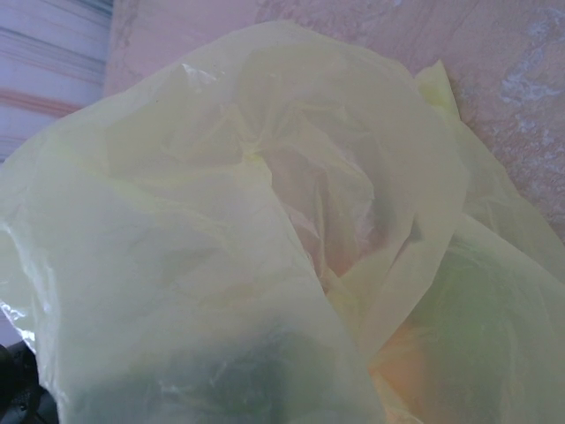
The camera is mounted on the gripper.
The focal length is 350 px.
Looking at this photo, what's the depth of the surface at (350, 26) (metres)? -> 0.309 metres.
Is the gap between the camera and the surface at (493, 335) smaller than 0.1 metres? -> No.
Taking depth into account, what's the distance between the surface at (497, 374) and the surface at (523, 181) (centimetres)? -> 12.0 centimetres.
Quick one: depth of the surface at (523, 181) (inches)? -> 8.6 inches.
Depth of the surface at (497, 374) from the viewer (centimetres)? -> 20.9 centimetres.
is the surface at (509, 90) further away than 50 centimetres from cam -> No.
